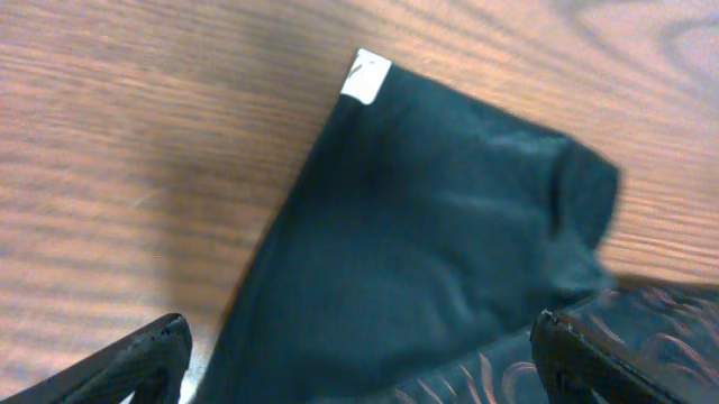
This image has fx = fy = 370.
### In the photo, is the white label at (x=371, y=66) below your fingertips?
No.

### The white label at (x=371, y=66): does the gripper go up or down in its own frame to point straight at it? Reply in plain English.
To aim directly at the white label at (x=371, y=66), the end effector must shift, in its own frame, up.

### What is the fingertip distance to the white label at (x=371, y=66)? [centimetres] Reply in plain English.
The Euclidean distance from the gripper fingertips to the white label at (x=371, y=66) is 15.9 cm.

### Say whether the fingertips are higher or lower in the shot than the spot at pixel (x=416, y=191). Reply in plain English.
The fingertips are lower in the shot.

